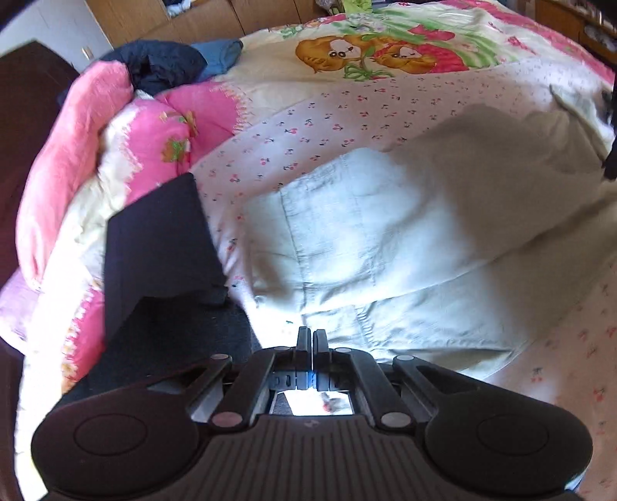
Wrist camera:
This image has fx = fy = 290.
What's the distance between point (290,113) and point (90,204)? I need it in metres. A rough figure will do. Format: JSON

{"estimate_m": 0.37}

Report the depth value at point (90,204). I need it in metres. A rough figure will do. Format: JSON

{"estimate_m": 0.37}

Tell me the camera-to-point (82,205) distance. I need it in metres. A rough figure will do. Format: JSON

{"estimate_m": 0.36}

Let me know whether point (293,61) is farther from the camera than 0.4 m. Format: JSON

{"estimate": true}

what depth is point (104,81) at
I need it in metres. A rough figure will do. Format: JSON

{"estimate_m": 0.39}

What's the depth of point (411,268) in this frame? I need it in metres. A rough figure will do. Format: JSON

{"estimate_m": 0.23}

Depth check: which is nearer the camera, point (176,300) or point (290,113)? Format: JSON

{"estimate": "point (176,300)"}

